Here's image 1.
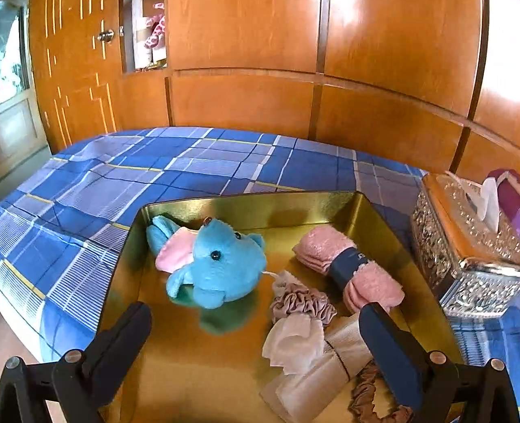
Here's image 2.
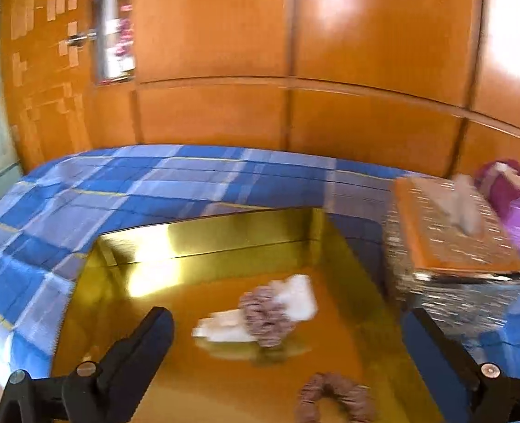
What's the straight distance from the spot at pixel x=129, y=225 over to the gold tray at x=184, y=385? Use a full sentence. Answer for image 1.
A string stretched from the spot at pixel x=129, y=225 to the gold tray at x=184, y=385 would measure 0.235m.
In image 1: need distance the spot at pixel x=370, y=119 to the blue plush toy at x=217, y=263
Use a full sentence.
The actual distance between the spot at pixel x=370, y=119 and the blue plush toy at x=217, y=263 is close to 0.492m.
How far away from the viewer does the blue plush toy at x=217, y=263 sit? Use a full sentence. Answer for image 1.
Along the camera's viewing axis, the blue plush toy at x=217, y=263 is 0.200m out.
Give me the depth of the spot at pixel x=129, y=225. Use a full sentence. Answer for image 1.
In camera coordinates, the spot at pixel x=129, y=225 has a depth of 0.319m.
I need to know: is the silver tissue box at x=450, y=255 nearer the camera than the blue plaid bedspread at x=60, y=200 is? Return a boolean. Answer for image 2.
True
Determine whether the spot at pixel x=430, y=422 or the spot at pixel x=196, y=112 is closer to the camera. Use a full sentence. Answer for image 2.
Of the two, the spot at pixel x=430, y=422 and the spot at pixel x=196, y=112, the one nearest the camera is the spot at pixel x=430, y=422.
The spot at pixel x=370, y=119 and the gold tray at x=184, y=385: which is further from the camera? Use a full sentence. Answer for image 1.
Of the spot at pixel x=370, y=119 and the gold tray at x=184, y=385, the one farther from the camera is the spot at pixel x=370, y=119.
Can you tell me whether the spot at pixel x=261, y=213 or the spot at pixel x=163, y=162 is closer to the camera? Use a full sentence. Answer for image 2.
Between the spot at pixel x=261, y=213 and the spot at pixel x=163, y=162, the one that comes first in depth is the spot at pixel x=261, y=213.
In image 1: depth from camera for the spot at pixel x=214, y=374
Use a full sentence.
Relative to the camera, the spot at pixel x=214, y=374 sits at a depth of 0.173m.
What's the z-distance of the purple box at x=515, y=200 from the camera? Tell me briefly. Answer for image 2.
The purple box at x=515, y=200 is at a depth of 0.218m.
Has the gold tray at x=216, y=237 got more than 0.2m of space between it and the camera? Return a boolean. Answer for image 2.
True
